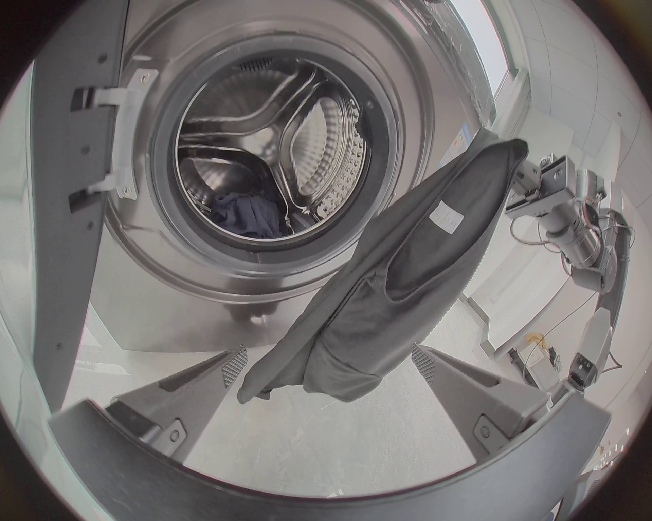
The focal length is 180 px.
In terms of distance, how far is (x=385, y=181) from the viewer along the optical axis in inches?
10.04

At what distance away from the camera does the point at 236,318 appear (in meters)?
0.32

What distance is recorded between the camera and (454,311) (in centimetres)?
151.0

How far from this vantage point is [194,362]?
335 mm

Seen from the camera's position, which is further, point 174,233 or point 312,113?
point 312,113

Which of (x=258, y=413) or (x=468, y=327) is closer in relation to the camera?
(x=258, y=413)

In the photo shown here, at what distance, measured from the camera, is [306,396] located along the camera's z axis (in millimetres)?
413

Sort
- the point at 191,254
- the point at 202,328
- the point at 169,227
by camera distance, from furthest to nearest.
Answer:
the point at 202,328 → the point at 191,254 → the point at 169,227

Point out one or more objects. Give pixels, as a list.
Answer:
- dark grey garment (394,291)

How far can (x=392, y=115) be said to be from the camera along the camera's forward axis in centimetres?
17.9

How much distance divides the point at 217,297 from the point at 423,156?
41.9cm

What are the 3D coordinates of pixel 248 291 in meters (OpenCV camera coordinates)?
(-0.137, 0.055, 0.293)

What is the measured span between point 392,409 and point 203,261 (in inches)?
27.50

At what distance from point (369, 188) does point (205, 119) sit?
1.304 feet

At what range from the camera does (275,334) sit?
437mm

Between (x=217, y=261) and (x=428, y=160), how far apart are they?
14.74 inches

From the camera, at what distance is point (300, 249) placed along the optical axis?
0.32 m

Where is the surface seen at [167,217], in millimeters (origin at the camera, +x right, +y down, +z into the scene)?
(-179, -49, 154)
